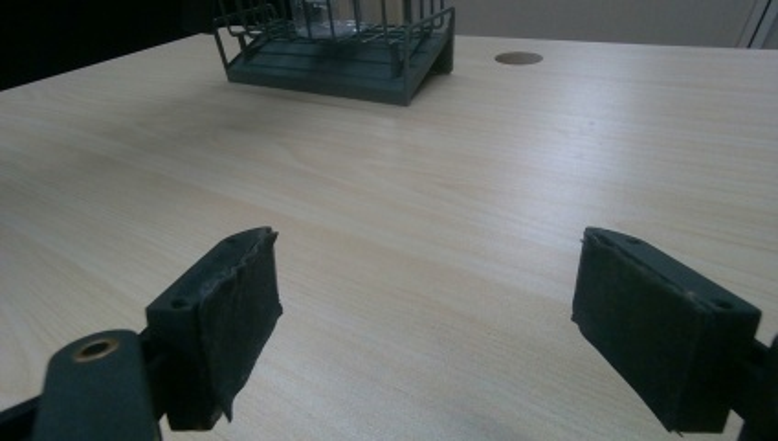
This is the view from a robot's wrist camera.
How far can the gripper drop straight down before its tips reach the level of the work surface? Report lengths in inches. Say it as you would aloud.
Two inches.
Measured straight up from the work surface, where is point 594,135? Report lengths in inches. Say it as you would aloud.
Zero inches.
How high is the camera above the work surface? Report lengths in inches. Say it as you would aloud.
Five inches.
